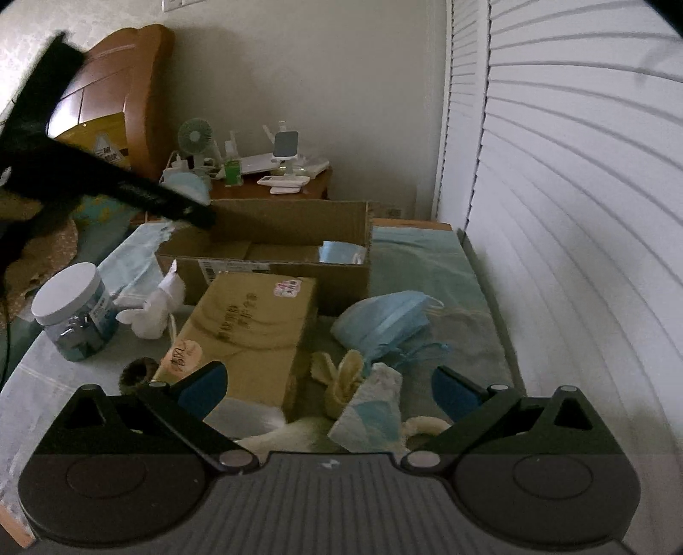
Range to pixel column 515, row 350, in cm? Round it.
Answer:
Its depth is about 28 centimeters.
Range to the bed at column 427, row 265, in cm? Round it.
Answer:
Its depth is about 39 centimeters.
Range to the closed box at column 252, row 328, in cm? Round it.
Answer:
Its depth is about 23 centimeters.
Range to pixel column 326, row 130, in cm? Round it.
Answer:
Its depth is about 89 centimeters.
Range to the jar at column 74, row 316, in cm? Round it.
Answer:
Its depth is about 25 centimeters.
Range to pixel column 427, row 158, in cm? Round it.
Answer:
Its depth is about 88 centimeters.
